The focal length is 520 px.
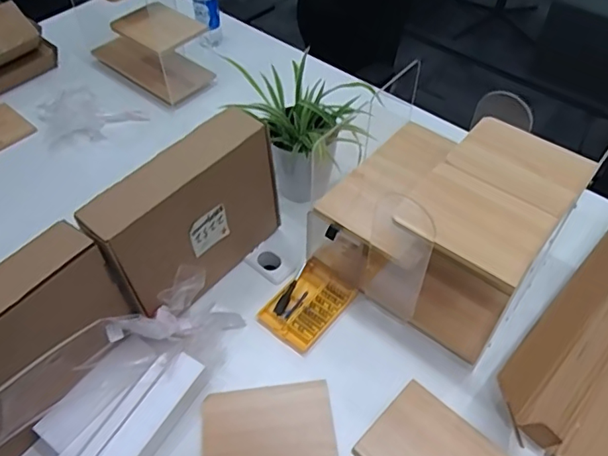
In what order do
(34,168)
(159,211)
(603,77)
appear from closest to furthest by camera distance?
(159,211) < (34,168) < (603,77)

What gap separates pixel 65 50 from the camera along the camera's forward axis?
56.82 inches

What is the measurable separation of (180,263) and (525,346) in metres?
0.561

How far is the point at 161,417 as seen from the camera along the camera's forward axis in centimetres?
77.4

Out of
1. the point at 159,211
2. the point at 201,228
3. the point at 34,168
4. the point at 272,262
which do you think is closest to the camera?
the point at 159,211

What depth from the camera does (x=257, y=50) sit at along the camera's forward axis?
5.071 feet

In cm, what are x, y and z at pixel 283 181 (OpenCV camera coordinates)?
(-4.0, -9.1, 103.4)

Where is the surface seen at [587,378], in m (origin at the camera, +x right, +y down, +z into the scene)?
(0.456, 0.242, 0.841)

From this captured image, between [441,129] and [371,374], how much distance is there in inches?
20.01

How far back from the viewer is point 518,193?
82.1 centimetres

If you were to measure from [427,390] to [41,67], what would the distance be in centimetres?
126.3

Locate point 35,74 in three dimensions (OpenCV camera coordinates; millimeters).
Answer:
(-723, -413, 1408)

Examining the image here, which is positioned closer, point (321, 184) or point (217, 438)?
point (217, 438)

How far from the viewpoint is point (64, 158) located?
49.26 inches

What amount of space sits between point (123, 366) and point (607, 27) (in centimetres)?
229.1

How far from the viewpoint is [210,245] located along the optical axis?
0.905m

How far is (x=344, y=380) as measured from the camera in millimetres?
869

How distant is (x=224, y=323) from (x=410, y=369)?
323mm

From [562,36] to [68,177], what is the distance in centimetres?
211.6

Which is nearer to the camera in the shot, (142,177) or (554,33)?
(142,177)

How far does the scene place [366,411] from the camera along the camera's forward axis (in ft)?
2.732

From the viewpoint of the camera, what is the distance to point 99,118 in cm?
123.6

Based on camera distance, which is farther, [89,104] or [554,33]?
[554,33]
